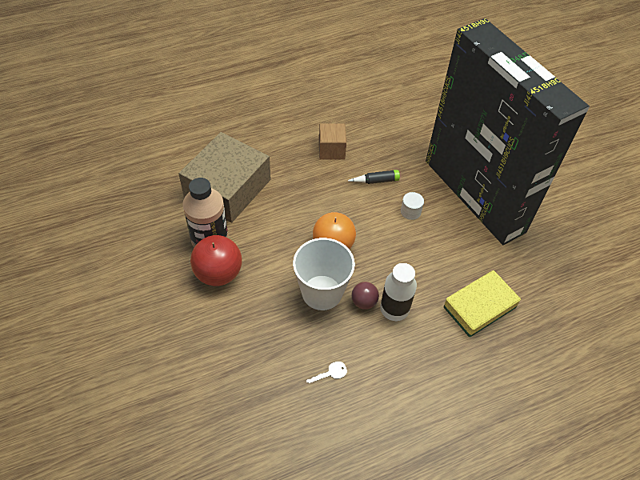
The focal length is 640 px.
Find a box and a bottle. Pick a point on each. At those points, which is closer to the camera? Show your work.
Box: pixel (230, 172), depth ≈ 100.3 cm
Bottle: pixel (204, 211), depth ≈ 91.0 cm
Depths: 91.0 < 100.3
Closer to the camera: bottle
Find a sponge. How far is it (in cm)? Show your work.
Location: (482, 303)
Edges: (454, 320), (508, 285)
Span in pixels = √((508 - 454)² + (320 - 285)²) = 64 px
Physical span ≈ 9.7 cm
Depth = focal length · physical span / span in pixels = 640 · 9.7 / 64 = 97.0 cm
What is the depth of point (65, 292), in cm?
93.9
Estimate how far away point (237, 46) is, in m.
1.27
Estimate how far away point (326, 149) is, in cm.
108.1
